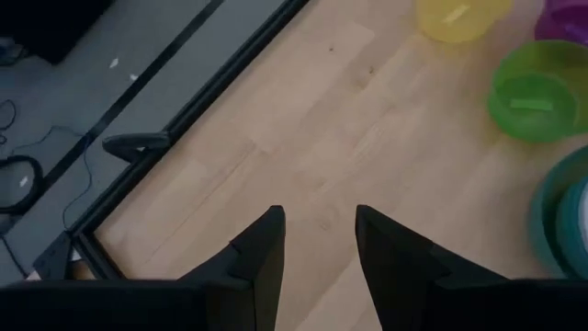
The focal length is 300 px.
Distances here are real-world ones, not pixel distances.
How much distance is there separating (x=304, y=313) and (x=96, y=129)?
4.946 feet

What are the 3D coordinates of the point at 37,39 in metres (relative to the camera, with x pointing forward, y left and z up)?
(1.511, 1.330, 0.659)

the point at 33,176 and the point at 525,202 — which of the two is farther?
the point at 33,176

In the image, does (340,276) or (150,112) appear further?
(150,112)

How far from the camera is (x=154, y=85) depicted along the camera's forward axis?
1441 mm

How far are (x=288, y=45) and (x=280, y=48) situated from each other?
1.2 centimetres

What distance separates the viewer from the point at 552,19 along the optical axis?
1.198 feet

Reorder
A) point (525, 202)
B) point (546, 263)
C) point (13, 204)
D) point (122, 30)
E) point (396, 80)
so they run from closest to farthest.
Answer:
point (546, 263)
point (525, 202)
point (396, 80)
point (13, 204)
point (122, 30)

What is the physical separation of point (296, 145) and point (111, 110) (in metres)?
1.40

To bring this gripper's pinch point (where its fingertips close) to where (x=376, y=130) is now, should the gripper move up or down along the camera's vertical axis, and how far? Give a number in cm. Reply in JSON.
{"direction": "up", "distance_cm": 6.9}

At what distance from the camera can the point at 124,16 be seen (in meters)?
1.62

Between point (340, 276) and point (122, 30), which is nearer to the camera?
point (340, 276)

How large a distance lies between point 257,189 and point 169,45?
1.41m

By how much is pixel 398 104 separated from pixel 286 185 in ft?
0.60

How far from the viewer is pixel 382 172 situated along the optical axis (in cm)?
37.3

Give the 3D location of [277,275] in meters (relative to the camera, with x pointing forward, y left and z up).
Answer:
(0.085, 0.006, -0.030)

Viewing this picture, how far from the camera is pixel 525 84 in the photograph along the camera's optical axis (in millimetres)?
371

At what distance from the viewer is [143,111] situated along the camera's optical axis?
1406 mm

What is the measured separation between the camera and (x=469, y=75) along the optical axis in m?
0.39

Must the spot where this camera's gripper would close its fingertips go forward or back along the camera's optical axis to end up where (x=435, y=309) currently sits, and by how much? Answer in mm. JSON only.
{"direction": "back", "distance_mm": 51}

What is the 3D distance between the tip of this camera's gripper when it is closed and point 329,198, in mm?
269

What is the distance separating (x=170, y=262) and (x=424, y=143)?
1.192 feet

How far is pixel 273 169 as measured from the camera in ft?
1.32

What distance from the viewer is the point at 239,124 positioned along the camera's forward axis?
43.4 cm

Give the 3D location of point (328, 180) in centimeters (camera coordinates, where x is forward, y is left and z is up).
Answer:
(38.3, -4.1, -1.6)

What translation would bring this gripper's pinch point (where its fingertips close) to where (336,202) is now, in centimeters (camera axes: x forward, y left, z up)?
(26.4, -4.0, -2.4)

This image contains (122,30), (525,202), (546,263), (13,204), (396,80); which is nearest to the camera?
(546,263)
